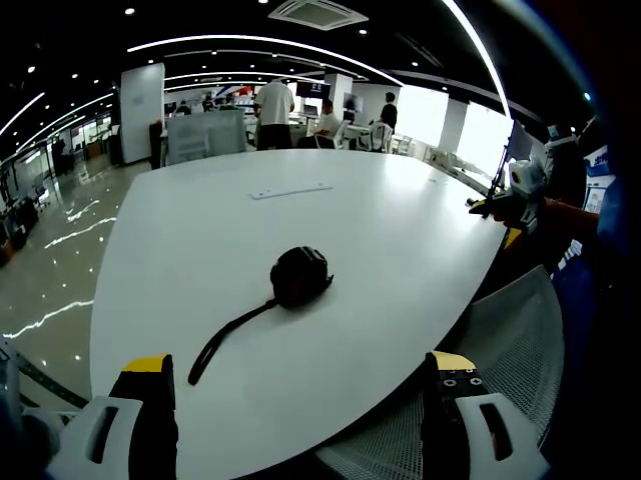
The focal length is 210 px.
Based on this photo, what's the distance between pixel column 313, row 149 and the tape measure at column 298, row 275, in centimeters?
About 116.2 cm, straight-line.
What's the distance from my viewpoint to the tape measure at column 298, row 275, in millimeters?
I'd estimate 295 mm.
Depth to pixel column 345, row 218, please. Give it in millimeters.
The camera is 573 mm from pixel column 345, row 218.
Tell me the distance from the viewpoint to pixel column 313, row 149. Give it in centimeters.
The camera is 123.4 cm from pixel column 313, row 149.
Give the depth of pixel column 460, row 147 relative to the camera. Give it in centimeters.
Somewhere near 382.3 cm.
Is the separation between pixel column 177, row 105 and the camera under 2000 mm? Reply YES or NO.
NO
